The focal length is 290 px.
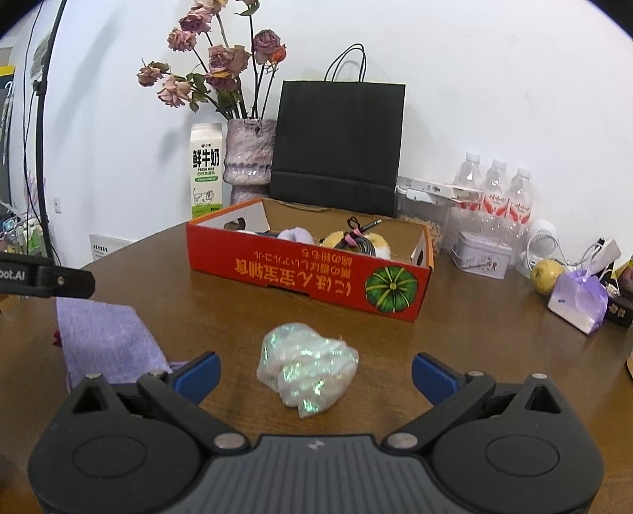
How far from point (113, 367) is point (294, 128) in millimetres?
514

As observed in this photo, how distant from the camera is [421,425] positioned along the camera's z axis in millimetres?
61

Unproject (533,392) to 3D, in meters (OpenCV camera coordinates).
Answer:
(0.066, 0.033, 0.068)

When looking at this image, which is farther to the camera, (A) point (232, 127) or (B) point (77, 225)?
(B) point (77, 225)

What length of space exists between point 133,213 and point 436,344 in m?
1.033

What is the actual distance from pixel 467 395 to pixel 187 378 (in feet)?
0.305

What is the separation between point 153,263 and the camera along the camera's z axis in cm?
41.9

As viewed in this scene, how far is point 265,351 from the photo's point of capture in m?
0.197

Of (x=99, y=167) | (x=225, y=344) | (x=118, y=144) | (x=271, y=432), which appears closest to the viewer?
(x=271, y=432)

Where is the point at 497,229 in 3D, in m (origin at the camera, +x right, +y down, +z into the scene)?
(0.376, -0.116, 0.524)

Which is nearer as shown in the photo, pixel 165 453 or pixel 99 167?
pixel 165 453

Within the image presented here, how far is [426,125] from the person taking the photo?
0.535m

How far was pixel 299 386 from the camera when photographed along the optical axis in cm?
17.1

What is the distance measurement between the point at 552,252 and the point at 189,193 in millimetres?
956

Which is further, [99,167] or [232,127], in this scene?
[99,167]

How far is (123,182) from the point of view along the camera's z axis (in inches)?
33.09

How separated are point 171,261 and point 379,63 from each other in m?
0.589

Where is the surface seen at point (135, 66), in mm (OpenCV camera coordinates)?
(-623, -747, 645)

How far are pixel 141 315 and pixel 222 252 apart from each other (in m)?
0.135

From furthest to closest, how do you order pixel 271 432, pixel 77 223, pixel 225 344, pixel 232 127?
pixel 77 223
pixel 232 127
pixel 225 344
pixel 271 432

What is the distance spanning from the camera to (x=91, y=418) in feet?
0.165

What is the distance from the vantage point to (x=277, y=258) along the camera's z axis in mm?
347

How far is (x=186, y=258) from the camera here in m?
0.443
